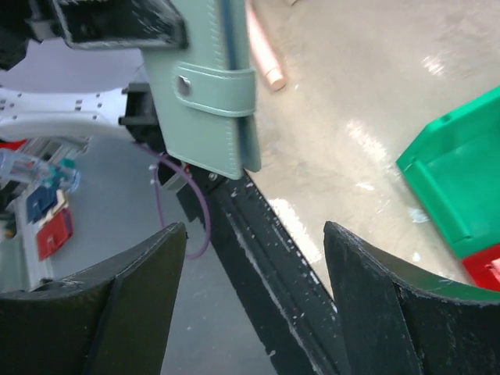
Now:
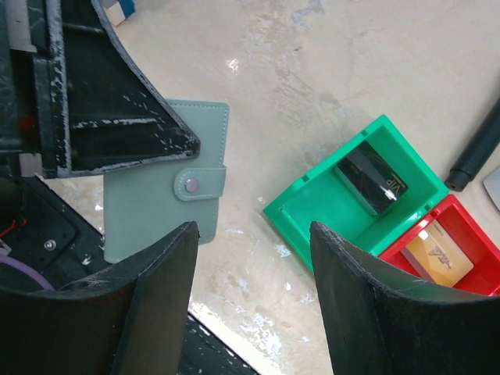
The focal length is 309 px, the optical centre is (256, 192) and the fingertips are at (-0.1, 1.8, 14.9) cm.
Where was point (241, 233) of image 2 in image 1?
[371, 189]
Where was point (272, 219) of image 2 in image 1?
[407, 176]
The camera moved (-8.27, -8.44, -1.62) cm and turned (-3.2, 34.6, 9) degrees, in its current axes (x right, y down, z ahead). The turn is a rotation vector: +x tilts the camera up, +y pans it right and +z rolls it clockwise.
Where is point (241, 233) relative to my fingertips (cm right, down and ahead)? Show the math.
In image 1: (371, 189)
Lens distortion: small
With the camera's turn undone = (371, 189) rotated by (3.2, -34.6, -9) degrees = (175, 169)
Parallax in x = 175 − 241 = -66 px
Pixels from centre = 175 − 256 = -81 px
Depth = (focal length × move right − pixels from centre × move ahead) / parallax = (309 × (-8.27) − (-81) × (-1.62)) / (-66) = (-2555.43 − 131.22) / (-66) = -2686.65 / (-66) = 40.7 cm
Right of the camera = (x − centre x) × depth / focal length = (241 − 256) × 40.7 / 309 = -2.0 cm
Down from the camera = (y − centre y) × depth / focal length = (233 − 192) × 40.7 / 309 = 5.4 cm
From the fingertips = (right, down, depth) − fingertips = (-2.0, 5.4, 40.7) − (-0.1, 1.8, 14.9) = (-1.9, 3.6, 25.8) cm
Between the fingers? no
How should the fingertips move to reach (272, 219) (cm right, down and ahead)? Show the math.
In image 1: (407, 176)
Lens distortion: small
With the camera's turn undone = (407, 176) rotated by (3.2, -34.6, -9) degrees = (205, 153)
Parallax in x = 205 − 272 = -67 px
Pixels from centre = 205 − 256 = -51 px
Depth = (focal length × move right − pixels from centre × move ahead) / parallax = (309 × (-8.27) − (-51) × (-1.62)) / (-67) = (-2555.43 − 82.62) / (-67) = -2638.05 / (-67) = 39.4 cm
Right of the camera = (x − centre x) × depth / focal length = (272 − 256) × 39.4 / 309 = 2.0 cm
Down from the camera = (y − centre y) × depth / focal length = (219 − 192) × 39.4 / 309 = 3.4 cm
From the fingertips = (right, down, depth) − fingertips = (2.0, 3.4, 39.4) − (-0.1, 1.8, 14.9) = (2.1, 1.6, 24.5) cm
Between the fingers? no
